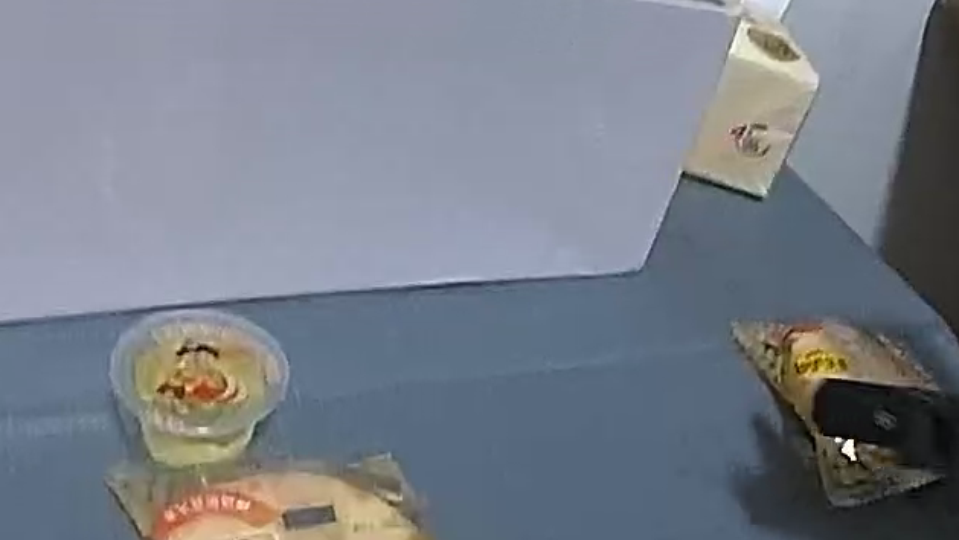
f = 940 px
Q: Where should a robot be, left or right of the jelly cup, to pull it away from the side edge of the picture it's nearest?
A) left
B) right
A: B)
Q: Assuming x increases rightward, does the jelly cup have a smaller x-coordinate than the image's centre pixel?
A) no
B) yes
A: B)
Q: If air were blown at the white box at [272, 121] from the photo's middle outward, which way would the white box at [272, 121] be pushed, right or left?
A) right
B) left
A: B)
